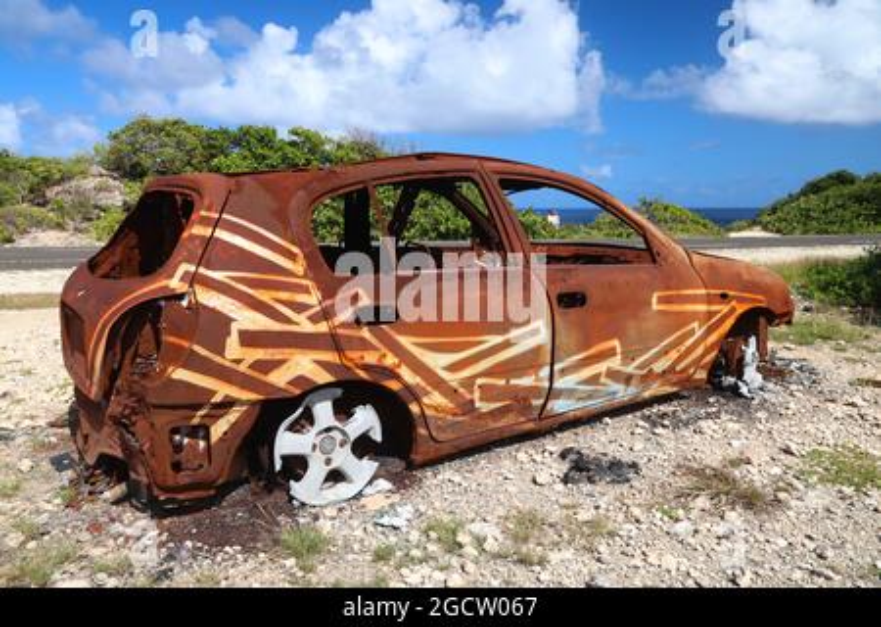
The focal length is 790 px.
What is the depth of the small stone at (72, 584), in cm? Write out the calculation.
Opposite edges: (55, 583), (91, 583)
Physical size ≈ 15.0 cm
Apparent size = 91 − 55 = 36 px
Distance = focal length × physical size / apparent size = 790 × 15.0 / 36 = 329.2 cm
